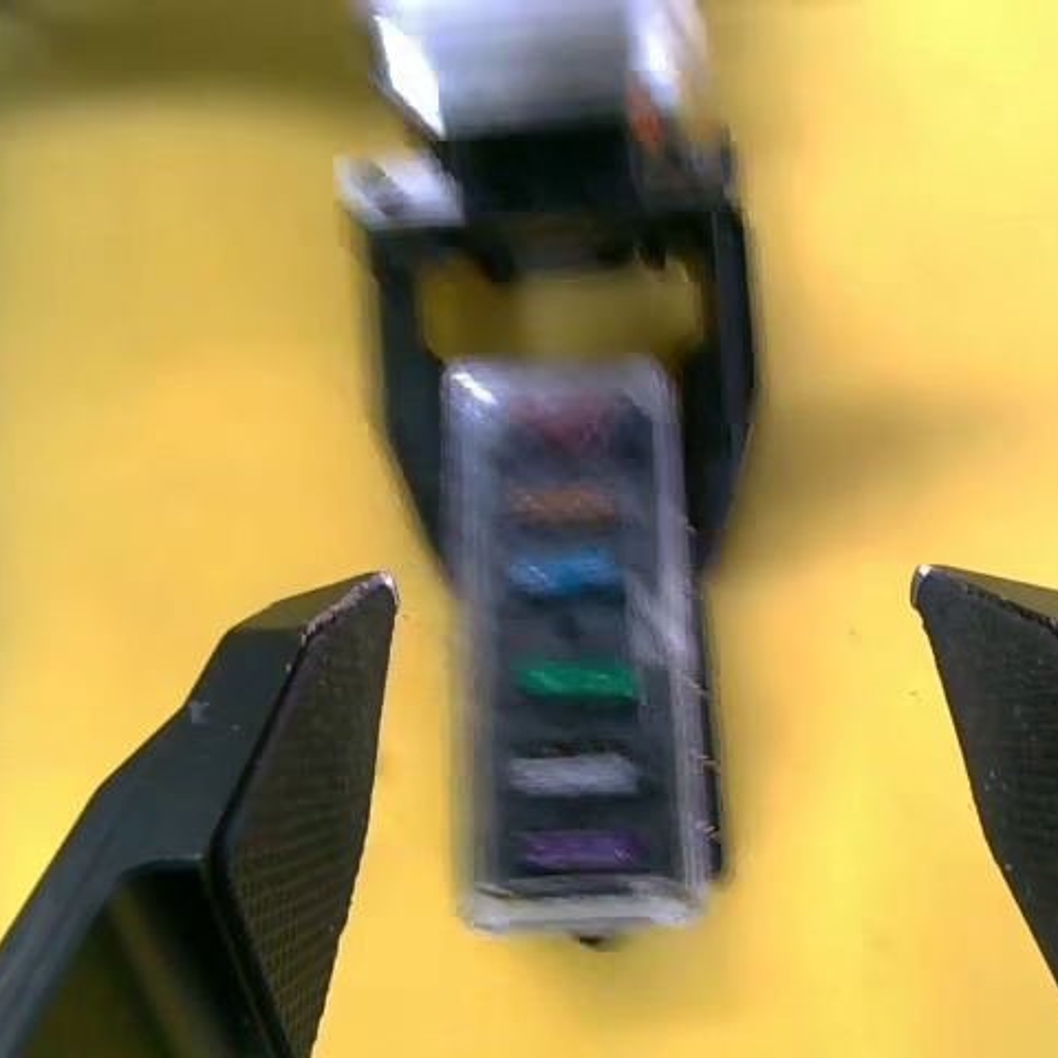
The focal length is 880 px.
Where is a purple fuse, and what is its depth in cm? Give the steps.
Position in the image: (552, 849)
Endpoints: (523, 852), (640, 848)
Size in the image = sqrt((640 - 523)**2 + (852 - 848)**2) = 117 px
Physical size ~ 1.9 cm
Depth = focal length * physical size / size in the image = 880 * 1.9 / 117 = 14.3 cm
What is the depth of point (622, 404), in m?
0.155
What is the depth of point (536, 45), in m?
0.116
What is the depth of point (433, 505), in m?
0.177
